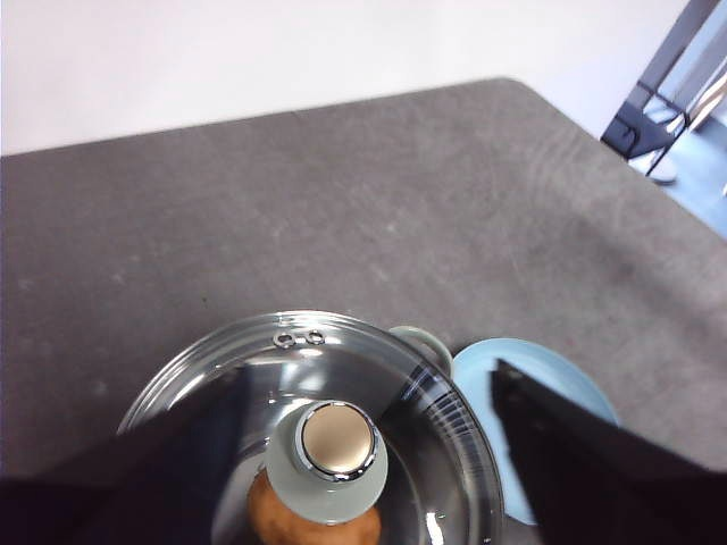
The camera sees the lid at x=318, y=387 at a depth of 40 cm.
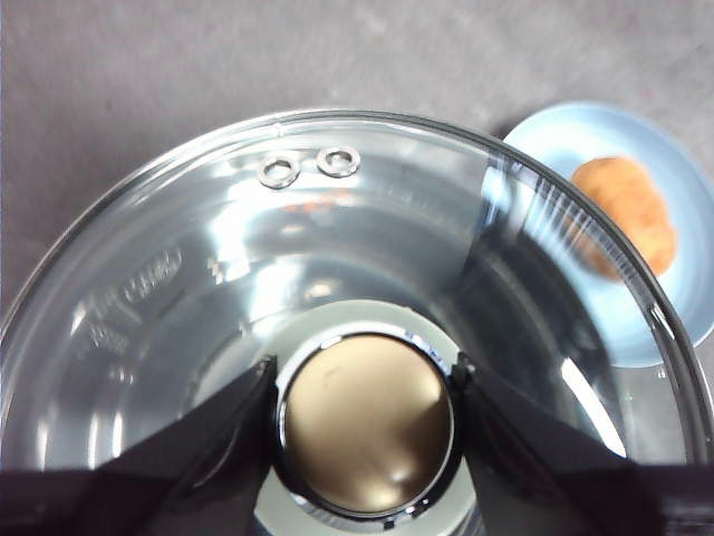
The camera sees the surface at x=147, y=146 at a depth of 34 cm.
